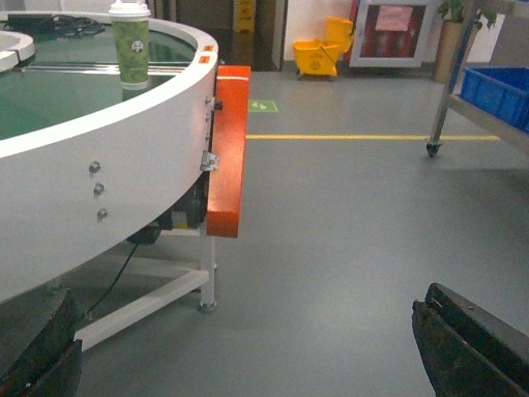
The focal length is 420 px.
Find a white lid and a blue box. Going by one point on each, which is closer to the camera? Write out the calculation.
White lid: pixel (118, 8), depth ≈ 88.5 cm
Blue box: pixel (502, 91), depth ≈ 199.6 cm
Comparison: 88.5 < 199.6
Answer: white lid
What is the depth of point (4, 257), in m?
0.63
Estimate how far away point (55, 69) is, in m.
1.13
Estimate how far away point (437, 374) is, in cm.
12.1
